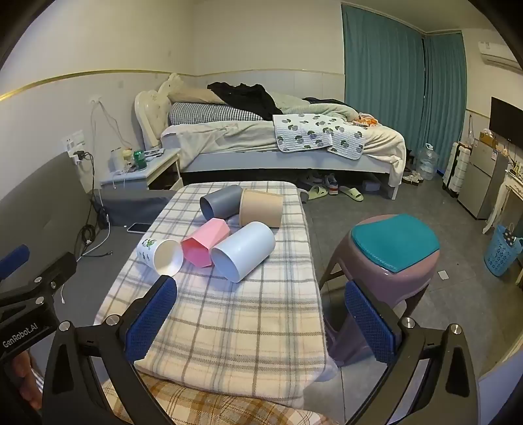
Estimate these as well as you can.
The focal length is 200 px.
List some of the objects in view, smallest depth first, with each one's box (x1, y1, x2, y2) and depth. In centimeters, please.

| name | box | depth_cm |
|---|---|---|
| white cup | [211, 221, 276, 283] | 30.1 |
| white cup | [136, 238, 183, 277] | 34.2 |
| pink cup | [181, 218, 230, 267] | 34.4 |
| beige cup | [240, 190, 283, 228] | 41.4 |
| teal seat cushion | [351, 214, 439, 273] | 44.9 |
| dark gray cup | [200, 185, 242, 221] | 45.8 |
| purple plastic stool | [319, 215, 439, 366] | 51.5 |
| smartphone | [127, 223, 152, 234] | 78.6 |
| green can | [133, 150, 147, 170] | 93.4 |
| white nightstand | [100, 148, 183, 190] | 120.6 |

